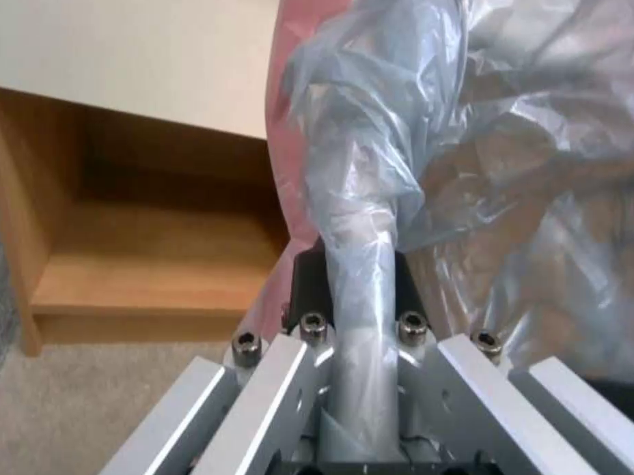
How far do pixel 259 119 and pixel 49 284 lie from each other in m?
0.317

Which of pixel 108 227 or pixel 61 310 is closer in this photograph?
pixel 61 310

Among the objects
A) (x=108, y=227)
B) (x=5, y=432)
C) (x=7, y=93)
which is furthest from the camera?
(x=108, y=227)

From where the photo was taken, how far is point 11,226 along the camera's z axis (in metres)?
0.345

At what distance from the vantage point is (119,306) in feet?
1.411

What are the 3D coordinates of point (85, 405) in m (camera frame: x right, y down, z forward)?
(-0.285, 0.155, 0.402)

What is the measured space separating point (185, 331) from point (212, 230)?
0.152 meters

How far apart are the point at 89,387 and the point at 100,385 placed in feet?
0.039

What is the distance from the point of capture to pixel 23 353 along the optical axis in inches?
16.57

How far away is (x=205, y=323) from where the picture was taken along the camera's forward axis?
0.492 metres

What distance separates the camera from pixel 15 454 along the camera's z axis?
0.355m

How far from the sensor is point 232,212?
64.0 cm

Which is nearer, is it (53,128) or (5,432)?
(5,432)

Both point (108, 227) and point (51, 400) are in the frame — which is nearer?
point (51, 400)

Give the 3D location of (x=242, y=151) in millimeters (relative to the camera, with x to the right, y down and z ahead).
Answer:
(-154, -134, 687)

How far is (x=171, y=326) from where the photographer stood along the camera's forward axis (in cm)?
47.8

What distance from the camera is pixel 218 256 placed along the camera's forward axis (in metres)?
0.549

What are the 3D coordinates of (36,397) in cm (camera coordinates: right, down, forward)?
(-33.8, 14.5, 39.4)

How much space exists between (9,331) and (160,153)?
1.047ft

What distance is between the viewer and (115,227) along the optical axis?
51.7cm

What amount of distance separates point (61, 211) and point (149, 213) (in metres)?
0.123

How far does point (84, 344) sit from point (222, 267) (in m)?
0.202

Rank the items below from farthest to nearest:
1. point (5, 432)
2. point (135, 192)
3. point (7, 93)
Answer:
1. point (135, 192)
2. point (5, 432)
3. point (7, 93)
